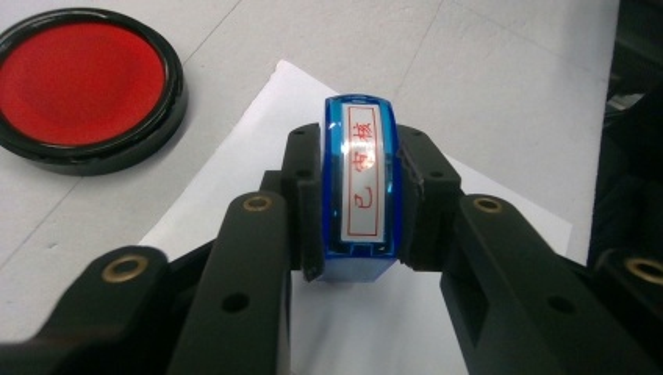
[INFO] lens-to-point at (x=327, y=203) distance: 98 mm
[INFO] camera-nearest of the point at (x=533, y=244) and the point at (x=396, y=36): The point at (x=533, y=244)
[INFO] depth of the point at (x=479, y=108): 171 mm
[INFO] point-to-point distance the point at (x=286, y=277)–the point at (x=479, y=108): 147 mm
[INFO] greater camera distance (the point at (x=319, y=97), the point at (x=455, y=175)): The point at (x=319, y=97)
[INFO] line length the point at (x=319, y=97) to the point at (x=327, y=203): 74 mm
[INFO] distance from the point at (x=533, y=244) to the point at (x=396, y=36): 146 mm
